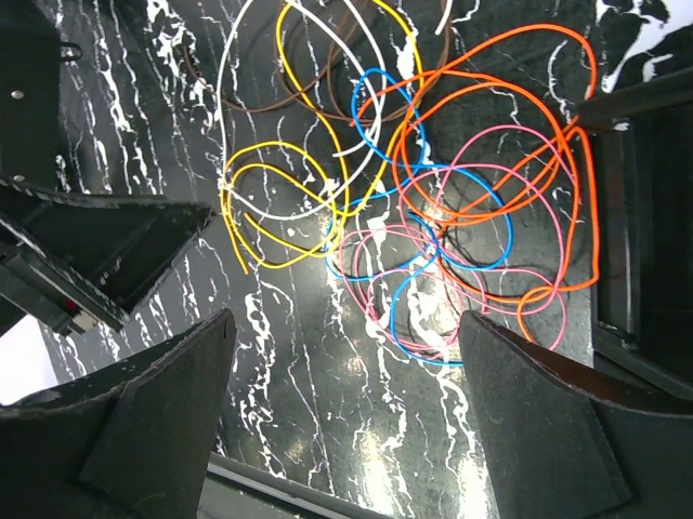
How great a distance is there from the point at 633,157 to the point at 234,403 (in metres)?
0.415

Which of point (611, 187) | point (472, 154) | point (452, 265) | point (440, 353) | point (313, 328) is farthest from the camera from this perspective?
point (313, 328)

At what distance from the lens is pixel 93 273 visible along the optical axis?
0.204m

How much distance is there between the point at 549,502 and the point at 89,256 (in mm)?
210

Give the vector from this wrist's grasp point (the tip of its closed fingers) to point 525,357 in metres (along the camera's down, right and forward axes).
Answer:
(0.002, 0.042, -0.052)

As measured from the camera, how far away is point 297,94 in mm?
302

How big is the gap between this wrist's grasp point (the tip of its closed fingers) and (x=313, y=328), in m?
0.212

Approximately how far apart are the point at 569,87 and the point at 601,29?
2.7 cm

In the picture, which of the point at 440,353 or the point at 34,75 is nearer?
the point at 440,353

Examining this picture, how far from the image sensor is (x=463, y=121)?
24.6cm

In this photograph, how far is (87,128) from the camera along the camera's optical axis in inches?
18.35

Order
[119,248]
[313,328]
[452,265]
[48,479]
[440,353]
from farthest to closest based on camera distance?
[313,328]
[440,353]
[452,265]
[119,248]
[48,479]

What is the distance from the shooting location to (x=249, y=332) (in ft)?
1.325

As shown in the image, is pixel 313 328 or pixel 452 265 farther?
pixel 313 328

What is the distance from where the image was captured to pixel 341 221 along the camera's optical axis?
12.23 inches

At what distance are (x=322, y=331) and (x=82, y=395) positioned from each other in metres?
0.280

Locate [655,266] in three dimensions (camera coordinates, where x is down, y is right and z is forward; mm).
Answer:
(1, 152, 209)

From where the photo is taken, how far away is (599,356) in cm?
20.6

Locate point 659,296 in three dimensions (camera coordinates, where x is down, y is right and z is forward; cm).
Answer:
(1.6, 15.6, 21.1)

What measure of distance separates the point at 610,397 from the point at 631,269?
13.4 cm

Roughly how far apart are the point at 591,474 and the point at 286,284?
12.12 inches

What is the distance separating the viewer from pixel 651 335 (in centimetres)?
19.0

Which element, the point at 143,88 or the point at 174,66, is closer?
the point at 174,66

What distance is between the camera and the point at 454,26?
0.236 meters

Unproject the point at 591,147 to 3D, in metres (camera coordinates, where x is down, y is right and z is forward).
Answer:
(-0.058, 0.119, 0.207)

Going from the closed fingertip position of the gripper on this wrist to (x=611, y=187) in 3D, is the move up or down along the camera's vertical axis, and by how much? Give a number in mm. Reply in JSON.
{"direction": "up", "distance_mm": 52}

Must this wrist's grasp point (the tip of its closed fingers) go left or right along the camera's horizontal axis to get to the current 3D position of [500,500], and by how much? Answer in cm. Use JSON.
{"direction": "right", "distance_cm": 4.0}
